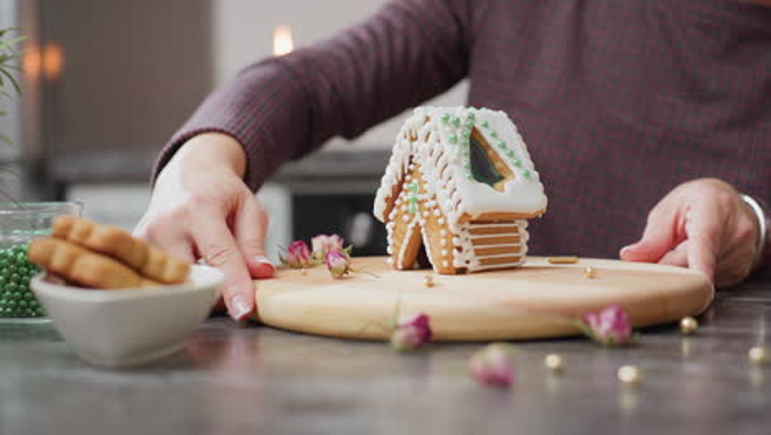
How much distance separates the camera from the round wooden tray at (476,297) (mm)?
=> Roughly 857 mm from the viewpoint.
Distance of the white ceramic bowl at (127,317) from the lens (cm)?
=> About 74.8 cm from the camera.
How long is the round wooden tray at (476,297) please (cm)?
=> It's about 31.7 cm long.
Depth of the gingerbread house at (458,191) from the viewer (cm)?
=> The gingerbread house at (458,191) sits about 96.2 cm away.
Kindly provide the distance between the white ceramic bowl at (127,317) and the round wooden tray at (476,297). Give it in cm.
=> Just about 24.4 cm.
